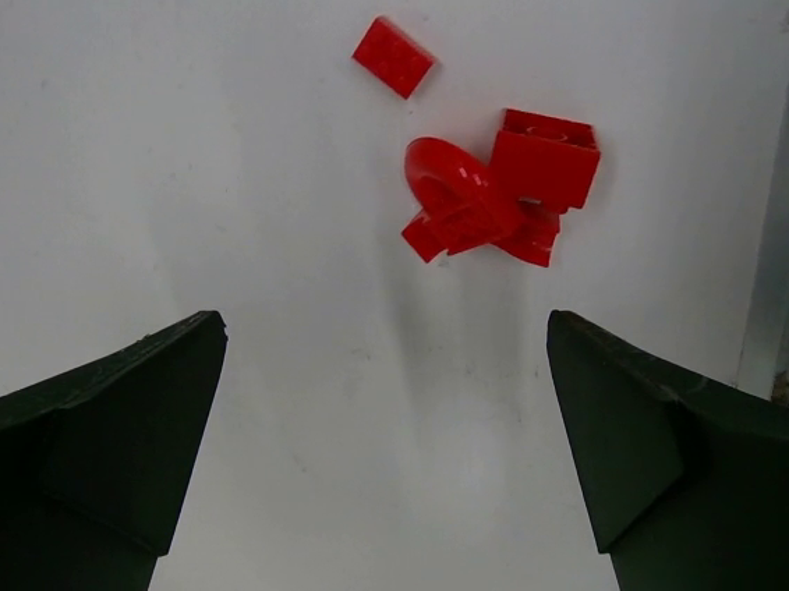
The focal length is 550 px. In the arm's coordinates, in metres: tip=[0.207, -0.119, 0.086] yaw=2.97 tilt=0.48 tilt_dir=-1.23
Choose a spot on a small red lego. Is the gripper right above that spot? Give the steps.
Small red lego: pixel (388, 50)
Going straight down, the gripper lands at: (426, 238)
Error right in the picture ≈ -0.015 m
Error up in the picture ≈ 0.063 m
Picture right, in the arm's axes = (cos(yaw), sin(yaw)) = (cos(2.97), sin(2.97)) = (-0.985, 0.171)
Picture up, in the arm's axes = (-sin(yaw), cos(yaw)) = (-0.171, -0.985)
Move = error right * picture right + error up * picture up = -0.015 * (-0.985, 0.171) + 0.063 * (-0.171, -0.985) = (0.004, -0.065) m
Goal = tip + move = (0.207, -0.119) + (0.004, -0.065) = (0.211, -0.184) m
Distance to move = sqrt(0.004^2 + (-0.065)^2) = 0.065 m
Lined up (within 0.02 m)? 0.065 >= 0.02, so no
